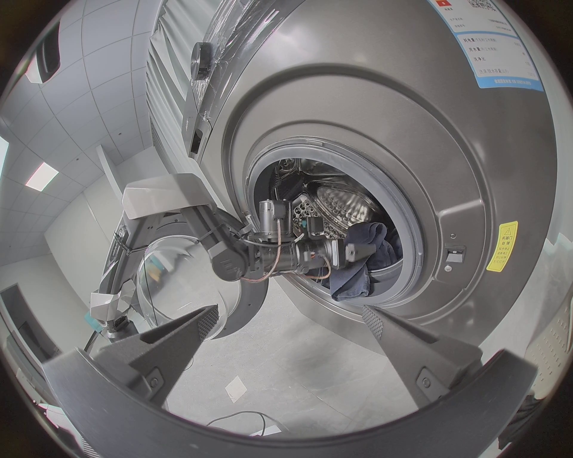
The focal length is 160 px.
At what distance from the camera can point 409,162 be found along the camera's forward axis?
0.098 meters

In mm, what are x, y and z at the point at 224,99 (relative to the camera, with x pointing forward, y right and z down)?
(164, -85, -177)

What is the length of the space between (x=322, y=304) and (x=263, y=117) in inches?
16.88

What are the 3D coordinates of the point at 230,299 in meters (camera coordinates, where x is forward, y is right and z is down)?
(0.407, -0.162, 0.204)

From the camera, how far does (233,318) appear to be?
42.4 centimetres

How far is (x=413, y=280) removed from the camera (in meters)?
0.151

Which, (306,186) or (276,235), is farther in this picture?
(306,186)

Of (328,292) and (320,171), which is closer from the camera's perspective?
(328,292)

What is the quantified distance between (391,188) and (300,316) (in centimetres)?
70.2

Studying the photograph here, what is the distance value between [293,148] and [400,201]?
0.121 metres

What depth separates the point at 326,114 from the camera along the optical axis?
0.386 ft

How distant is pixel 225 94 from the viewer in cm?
15.7

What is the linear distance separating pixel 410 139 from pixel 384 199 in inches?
2.24

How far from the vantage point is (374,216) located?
454 mm

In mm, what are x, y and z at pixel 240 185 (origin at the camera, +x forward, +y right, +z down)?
(313, -99, -92)

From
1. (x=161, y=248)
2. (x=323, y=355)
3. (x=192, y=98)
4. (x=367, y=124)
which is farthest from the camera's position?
(x=323, y=355)

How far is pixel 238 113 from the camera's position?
0.175m

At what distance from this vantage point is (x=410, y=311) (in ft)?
0.595

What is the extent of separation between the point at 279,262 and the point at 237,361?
683 millimetres

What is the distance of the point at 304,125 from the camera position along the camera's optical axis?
0.460 feet

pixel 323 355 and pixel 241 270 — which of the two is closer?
pixel 241 270

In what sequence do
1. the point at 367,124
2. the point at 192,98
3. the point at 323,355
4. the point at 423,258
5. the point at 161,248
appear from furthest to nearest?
the point at 323,355
the point at 161,248
the point at 192,98
the point at 423,258
the point at 367,124

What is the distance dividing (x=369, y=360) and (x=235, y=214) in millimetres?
620
